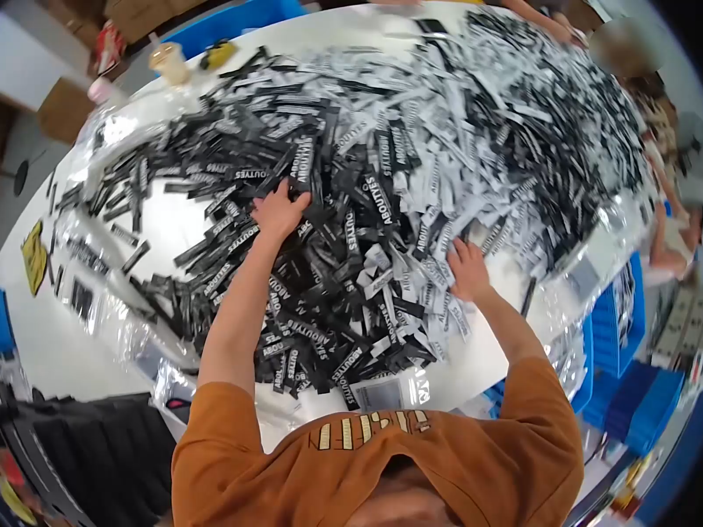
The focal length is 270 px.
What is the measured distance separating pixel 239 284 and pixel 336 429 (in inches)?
9.25

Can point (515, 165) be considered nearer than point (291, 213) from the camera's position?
No

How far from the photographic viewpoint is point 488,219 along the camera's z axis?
557 millimetres

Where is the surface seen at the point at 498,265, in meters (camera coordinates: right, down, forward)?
(0.360, 0.004, 0.593)

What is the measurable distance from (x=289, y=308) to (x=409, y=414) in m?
0.281

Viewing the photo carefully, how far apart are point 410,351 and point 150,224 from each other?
2.220ft

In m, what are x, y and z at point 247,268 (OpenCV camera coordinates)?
(-0.149, 0.008, 0.372)

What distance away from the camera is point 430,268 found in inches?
20.22

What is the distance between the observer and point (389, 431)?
24.8cm

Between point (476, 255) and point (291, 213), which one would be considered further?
point (476, 255)

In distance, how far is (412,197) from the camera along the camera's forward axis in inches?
18.77

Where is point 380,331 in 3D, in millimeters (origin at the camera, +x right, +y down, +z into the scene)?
(59, 136, 527)

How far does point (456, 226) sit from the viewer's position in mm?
545

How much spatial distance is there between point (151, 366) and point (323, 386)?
387mm

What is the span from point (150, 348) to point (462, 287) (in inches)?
27.21

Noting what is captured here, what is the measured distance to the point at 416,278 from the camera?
514 millimetres

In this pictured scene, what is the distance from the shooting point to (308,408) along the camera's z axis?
0.522m

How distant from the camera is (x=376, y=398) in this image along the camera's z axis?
0.535 metres

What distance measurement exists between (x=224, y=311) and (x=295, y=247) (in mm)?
193

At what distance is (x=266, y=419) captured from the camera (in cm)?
49.7
